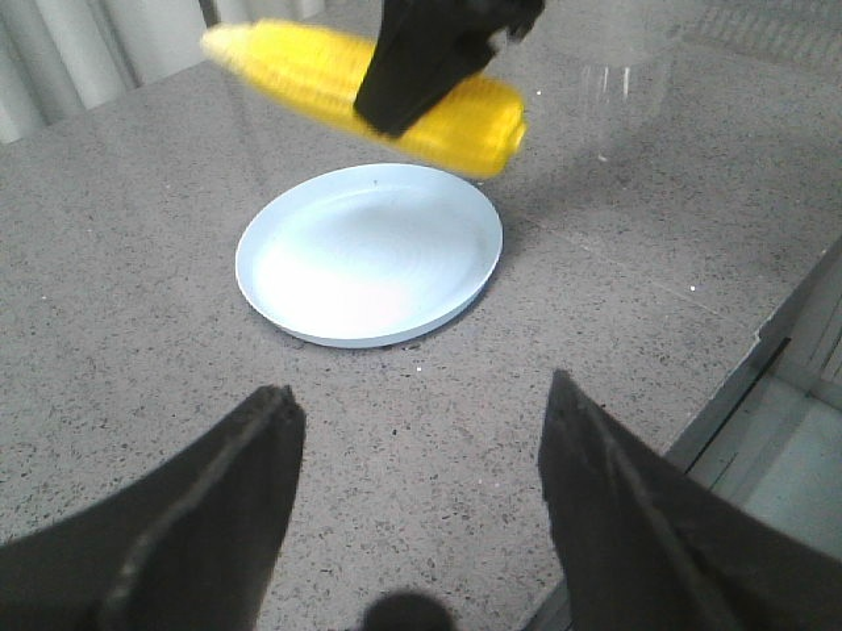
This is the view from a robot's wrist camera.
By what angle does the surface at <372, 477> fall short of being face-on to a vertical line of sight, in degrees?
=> about 0°
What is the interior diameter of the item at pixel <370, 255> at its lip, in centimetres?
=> about 17.5 centimetres
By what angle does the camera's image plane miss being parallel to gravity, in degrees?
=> about 46°
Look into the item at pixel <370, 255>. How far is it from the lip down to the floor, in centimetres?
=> about 1.6 centimetres
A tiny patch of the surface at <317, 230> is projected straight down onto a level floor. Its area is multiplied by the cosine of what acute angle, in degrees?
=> about 4°
